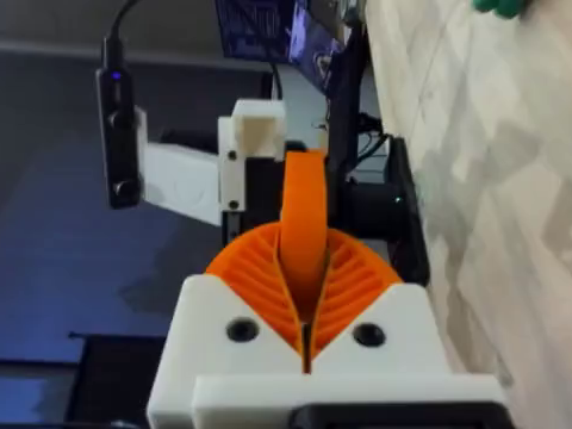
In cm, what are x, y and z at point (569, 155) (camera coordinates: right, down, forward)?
(15.3, -3.2, 23.0)

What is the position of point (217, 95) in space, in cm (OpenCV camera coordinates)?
(-46.2, -80.4, 295.2)

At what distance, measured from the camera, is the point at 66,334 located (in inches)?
84.65

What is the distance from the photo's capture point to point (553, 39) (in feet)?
0.815

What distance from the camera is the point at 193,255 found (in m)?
2.392

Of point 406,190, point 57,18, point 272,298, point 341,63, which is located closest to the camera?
point 272,298

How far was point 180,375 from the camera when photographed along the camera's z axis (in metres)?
0.100

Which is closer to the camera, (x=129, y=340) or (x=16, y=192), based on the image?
(x=129, y=340)

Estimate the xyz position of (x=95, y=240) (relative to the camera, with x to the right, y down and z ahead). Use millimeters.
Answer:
(-1019, 137, 2371)

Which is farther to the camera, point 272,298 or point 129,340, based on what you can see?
point 129,340

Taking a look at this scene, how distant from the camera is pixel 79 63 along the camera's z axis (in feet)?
9.516

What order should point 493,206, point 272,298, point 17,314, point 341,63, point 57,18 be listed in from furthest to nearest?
point 57,18 > point 17,314 > point 341,63 > point 493,206 > point 272,298

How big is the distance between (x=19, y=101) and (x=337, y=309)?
3.164 metres

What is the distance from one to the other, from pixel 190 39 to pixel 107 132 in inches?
114.44

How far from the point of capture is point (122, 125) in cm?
39.3

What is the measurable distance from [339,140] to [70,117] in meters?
2.244

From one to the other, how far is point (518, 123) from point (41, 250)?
250.6cm

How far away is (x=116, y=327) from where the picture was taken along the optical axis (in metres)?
2.182

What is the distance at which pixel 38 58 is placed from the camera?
2.885 metres

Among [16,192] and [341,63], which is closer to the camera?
[341,63]

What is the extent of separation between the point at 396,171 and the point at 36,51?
10.334 feet

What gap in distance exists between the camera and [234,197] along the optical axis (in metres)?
0.340

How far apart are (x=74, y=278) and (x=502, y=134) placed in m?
2.358
